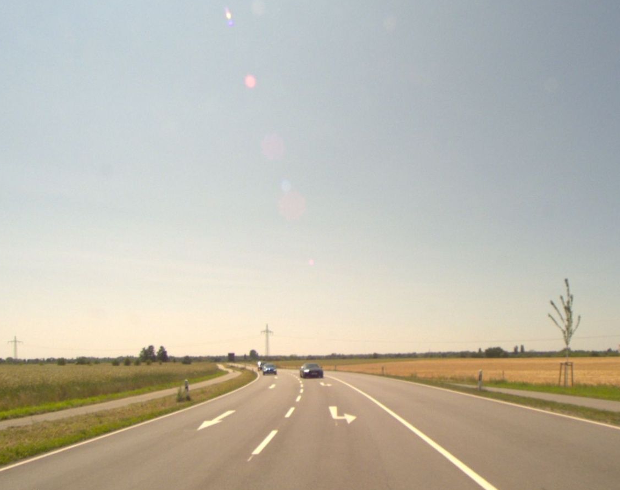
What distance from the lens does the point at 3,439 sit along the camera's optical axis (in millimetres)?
12496

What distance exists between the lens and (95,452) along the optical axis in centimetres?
991

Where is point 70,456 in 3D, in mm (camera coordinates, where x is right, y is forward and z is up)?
(-4766, 9666, -4190)

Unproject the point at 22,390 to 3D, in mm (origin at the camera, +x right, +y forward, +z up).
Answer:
(-12910, 22645, -6617)

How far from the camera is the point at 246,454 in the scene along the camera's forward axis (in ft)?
29.0

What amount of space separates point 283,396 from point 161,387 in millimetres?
16391

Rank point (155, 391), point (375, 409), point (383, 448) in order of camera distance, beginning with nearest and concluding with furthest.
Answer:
point (383, 448) < point (375, 409) < point (155, 391)

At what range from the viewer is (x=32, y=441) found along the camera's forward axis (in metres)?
11.7

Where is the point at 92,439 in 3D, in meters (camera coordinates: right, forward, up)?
(-5.14, 11.52, -4.60)

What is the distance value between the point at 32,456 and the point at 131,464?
2.47m

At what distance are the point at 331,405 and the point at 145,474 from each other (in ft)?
37.2

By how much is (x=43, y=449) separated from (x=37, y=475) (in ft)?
7.94

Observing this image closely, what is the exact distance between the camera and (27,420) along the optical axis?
728 inches

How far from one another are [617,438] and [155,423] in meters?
12.4

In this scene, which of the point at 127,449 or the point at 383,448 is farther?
the point at 127,449

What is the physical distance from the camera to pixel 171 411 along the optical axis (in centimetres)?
1766

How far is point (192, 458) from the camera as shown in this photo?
8846mm

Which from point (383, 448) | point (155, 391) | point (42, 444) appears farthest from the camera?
point (155, 391)

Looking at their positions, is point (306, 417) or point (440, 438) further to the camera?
point (306, 417)

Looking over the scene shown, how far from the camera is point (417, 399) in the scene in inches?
766

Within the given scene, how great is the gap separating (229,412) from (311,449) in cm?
874

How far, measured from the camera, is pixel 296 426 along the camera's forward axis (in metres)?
12.7

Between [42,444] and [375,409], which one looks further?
[375,409]
